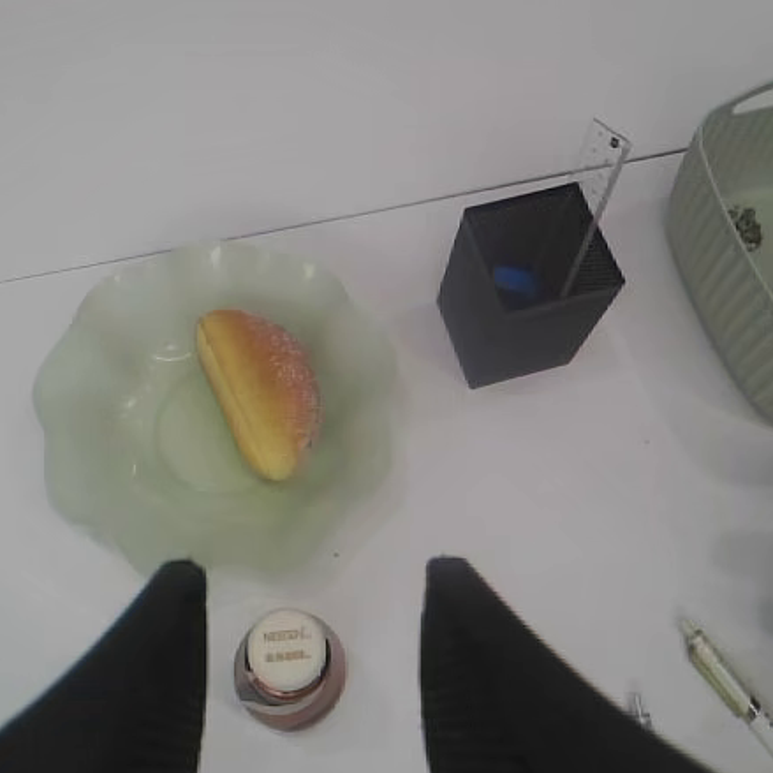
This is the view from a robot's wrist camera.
- Fingertips to the plate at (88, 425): how far? I need it in centimetres.
- 42.7 centimeters
- For a straight-on approach to the coffee bottle, what lateral and vertical repositioning does the gripper need first? I need it in centimetres.
- left: 0.8 centimeters, then down: 15.3 centimeters
- Determine if the end effector, advanced 9 centimeters along its pointing direction, would still be short of the coffee bottle. Yes or no?
- yes
